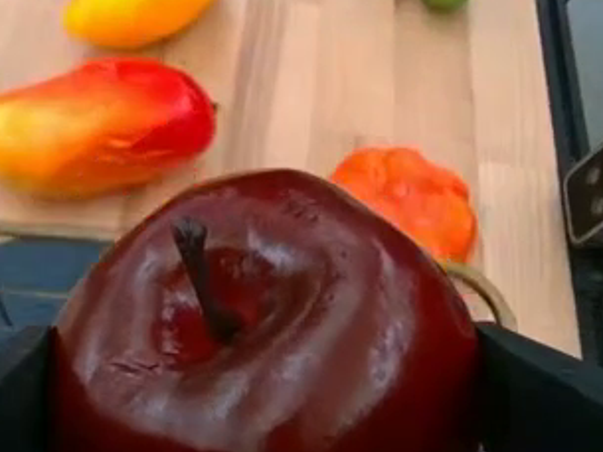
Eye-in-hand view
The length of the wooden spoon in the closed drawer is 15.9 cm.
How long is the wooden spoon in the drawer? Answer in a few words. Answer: 15.9 cm
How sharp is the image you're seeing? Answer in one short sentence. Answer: The image is somewhat soft, and the background is blurry.
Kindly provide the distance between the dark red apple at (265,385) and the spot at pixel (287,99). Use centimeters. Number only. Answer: 30.9
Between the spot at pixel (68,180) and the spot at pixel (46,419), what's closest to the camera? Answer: spot at pixel (46,419)
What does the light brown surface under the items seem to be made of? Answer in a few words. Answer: Pale wood
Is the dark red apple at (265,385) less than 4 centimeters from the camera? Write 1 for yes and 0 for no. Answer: 0
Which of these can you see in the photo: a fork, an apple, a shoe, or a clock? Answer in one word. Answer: Apple
